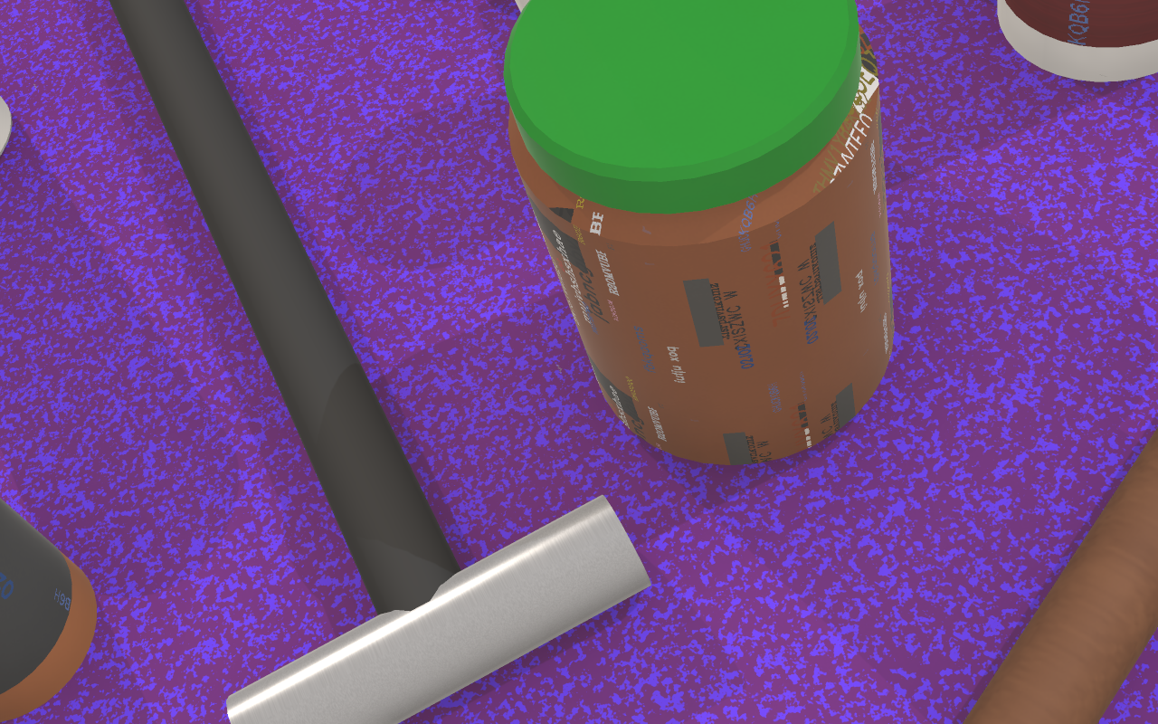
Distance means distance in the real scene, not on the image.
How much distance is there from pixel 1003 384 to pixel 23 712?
28.7 cm

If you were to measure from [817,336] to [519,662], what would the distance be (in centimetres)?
11.7

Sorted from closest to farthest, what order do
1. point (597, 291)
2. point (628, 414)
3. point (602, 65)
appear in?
point (602, 65)
point (597, 291)
point (628, 414)

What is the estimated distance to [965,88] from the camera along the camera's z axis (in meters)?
0.472

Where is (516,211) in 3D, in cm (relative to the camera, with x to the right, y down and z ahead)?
(-2.0, -4.8, 48.3)

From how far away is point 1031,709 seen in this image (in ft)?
1.112

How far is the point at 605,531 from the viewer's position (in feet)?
1.261

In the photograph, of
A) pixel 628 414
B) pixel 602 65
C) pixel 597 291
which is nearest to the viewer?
pixel 602 65

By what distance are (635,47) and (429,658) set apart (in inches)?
6.26

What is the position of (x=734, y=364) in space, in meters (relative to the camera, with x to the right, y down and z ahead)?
(0.038, 0.001, 0.368)

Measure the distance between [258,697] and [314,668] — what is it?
0.052ft

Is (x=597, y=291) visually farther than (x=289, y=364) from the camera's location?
No

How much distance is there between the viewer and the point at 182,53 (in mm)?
520

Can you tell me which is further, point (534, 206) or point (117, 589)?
point (117, 589)

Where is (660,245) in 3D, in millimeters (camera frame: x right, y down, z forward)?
(18, -25, 329)

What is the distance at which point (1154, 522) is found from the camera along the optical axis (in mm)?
356

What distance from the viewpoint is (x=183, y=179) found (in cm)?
52.2

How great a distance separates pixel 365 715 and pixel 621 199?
0.489ft

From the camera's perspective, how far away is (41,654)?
410 mm

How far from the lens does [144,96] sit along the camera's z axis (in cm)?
55.0

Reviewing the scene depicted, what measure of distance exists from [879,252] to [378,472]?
0.146 metres

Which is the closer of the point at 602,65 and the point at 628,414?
the point at 602,65

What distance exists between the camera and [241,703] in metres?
0.381
